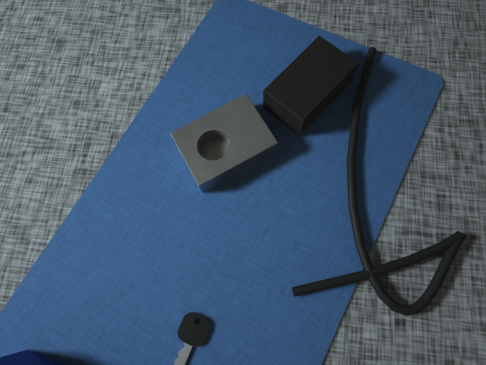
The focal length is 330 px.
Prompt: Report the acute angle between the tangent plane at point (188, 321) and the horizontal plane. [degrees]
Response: 0°

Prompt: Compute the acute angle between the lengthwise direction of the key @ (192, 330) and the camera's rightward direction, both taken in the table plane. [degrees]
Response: 67°

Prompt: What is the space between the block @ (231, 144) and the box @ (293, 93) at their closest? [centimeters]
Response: 1.0 centimetres

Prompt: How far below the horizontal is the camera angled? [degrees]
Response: 73°

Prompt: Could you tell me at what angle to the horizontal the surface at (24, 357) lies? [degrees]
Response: 90°

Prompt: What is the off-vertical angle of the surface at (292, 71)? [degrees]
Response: 90°

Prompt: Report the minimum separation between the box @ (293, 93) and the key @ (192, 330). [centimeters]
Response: 15.5 centimetres

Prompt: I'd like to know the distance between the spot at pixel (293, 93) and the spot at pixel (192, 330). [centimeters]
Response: 18.7 centimetres

